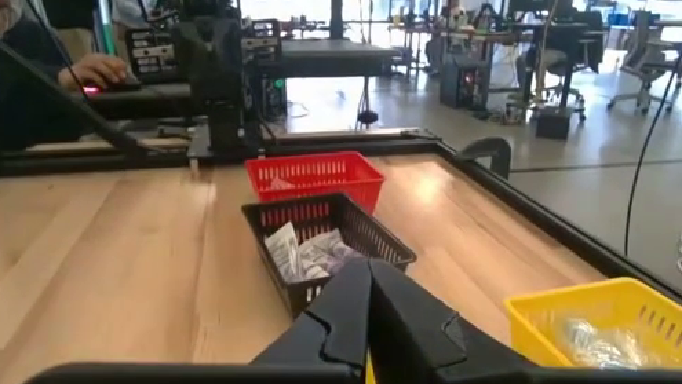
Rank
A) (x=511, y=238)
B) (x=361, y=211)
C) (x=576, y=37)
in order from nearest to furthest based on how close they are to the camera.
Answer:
(x=361, y=211) → (x=511, y=238) → (x=576, y=37)

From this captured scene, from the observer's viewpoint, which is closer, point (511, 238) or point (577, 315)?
point (577, 315)

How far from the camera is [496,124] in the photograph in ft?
14.606

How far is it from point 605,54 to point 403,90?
222.0 centimetres

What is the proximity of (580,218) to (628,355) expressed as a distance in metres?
2.566

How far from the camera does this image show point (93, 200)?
586 millimetres

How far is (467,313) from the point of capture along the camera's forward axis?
0.380m

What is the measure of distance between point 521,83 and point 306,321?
5.018 m

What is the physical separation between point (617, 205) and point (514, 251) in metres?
2.683

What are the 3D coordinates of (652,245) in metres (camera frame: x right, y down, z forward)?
(1.578, 0.273, 2.280)

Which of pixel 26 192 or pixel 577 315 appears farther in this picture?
pixel 26 192

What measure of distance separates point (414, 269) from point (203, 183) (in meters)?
0.355

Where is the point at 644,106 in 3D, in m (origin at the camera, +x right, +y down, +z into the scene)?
(3.132, -0.882, 4.669)

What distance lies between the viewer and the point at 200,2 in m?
0.545

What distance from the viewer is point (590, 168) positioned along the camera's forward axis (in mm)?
3324

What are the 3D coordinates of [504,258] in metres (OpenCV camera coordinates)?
(0.170, 0.069, 0.467)

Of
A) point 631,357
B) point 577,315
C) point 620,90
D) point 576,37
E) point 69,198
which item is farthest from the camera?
point 620,90

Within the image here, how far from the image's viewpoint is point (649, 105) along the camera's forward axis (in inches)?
182.69

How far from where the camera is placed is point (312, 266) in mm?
397

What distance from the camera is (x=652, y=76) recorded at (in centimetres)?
445.5

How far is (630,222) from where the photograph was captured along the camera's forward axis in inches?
98.87

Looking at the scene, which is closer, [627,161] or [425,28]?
[627,161]

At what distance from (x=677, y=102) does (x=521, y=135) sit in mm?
2309
